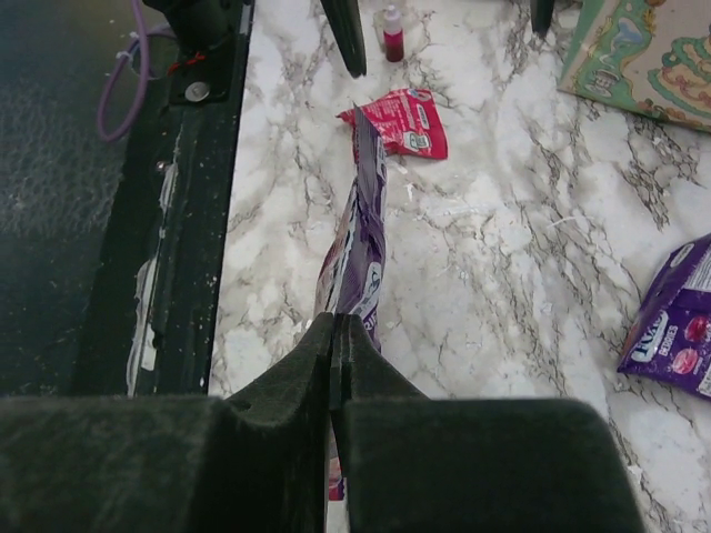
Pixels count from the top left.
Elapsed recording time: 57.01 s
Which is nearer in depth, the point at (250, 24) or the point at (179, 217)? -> The point at (179, 217).
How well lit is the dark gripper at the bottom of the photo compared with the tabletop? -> The gripper is in much deeper shadow than the brighter tabletop.
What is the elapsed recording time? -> The elapsed recording time is 57.01 s.
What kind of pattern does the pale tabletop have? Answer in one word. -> Marbled
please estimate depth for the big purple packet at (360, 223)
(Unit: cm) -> Approx. 16.7 centimetres.
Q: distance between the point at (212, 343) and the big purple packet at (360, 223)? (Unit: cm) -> Approx. 25.5 centimetres.
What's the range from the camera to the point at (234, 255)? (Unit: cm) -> Approx. 40.4 centimetres.
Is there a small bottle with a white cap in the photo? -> Yes, near the top.
